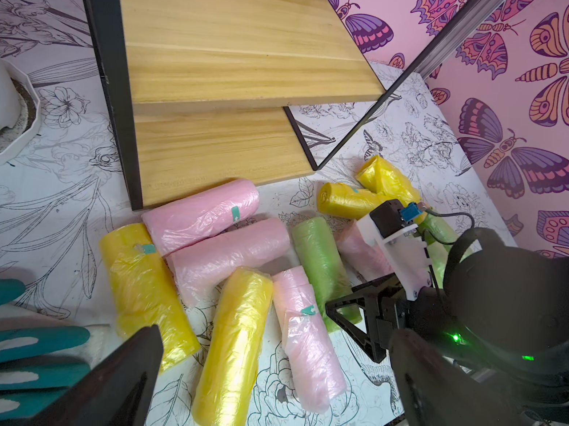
In this image, is the labelled yellow roll at column 345, row 202 less than 20 centimeters from the tips of the fingers?
Answer:
no
you're the gripper. is the pink roll at column 191, row 219 less than 10 centimeters from your fingertips?
Answer:
no
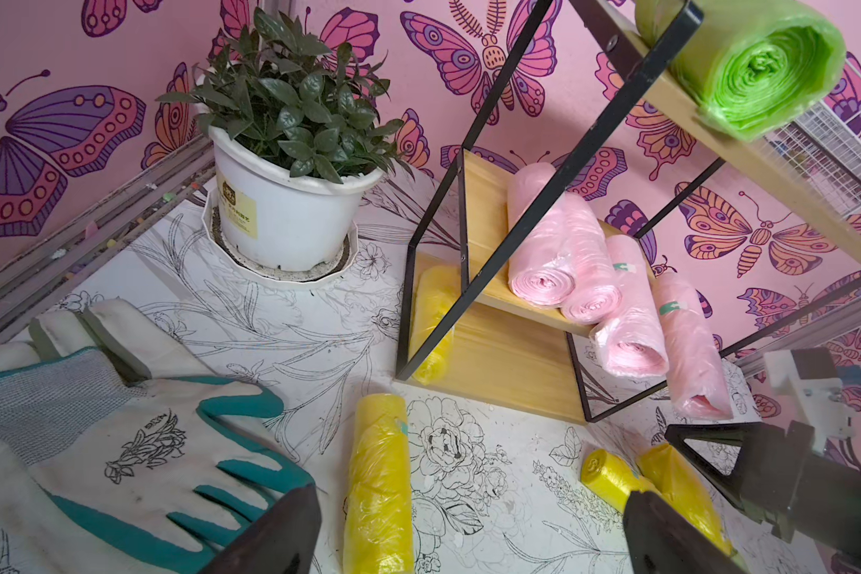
In this image, is the teal-fingered glove less than 22 centimeters from the tips of the fingers?
Answer:
no
you're the gripper. is the labelled yellow roll at column 609, row 476 less than 20 centimeters from your fingertips?
Answer:
no
